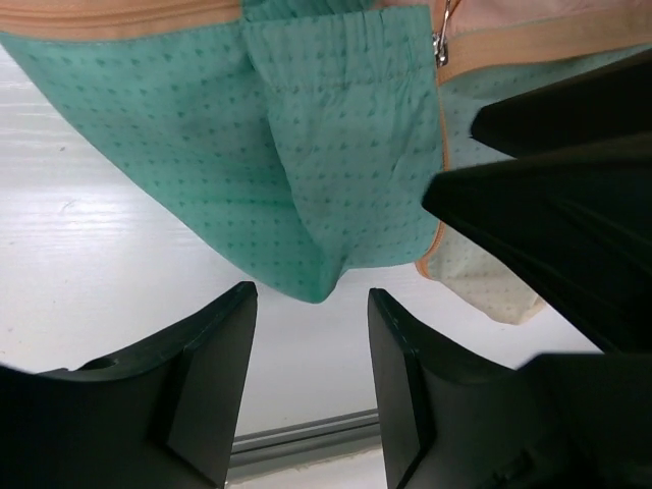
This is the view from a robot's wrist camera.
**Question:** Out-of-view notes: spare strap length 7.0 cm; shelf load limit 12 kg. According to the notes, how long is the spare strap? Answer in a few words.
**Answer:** 7.0 cm long

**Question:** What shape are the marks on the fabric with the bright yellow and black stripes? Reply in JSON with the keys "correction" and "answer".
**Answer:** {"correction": "The fabric is not striped in yellow and black; it is mostly teal with a pattern of small marks.", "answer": "small dots or specks"}

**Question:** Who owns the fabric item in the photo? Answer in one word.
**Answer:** Unknown

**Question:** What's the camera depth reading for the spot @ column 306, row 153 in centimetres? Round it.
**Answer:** 14

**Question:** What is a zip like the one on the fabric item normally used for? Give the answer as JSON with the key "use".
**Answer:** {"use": "opening and closing a gap in fabric"}

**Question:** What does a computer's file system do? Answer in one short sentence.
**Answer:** It organises how files are stored and found on a drive.

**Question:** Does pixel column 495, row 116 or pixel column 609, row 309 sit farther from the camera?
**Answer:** pixel column 495, row 116

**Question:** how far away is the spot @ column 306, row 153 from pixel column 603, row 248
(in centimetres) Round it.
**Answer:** 9

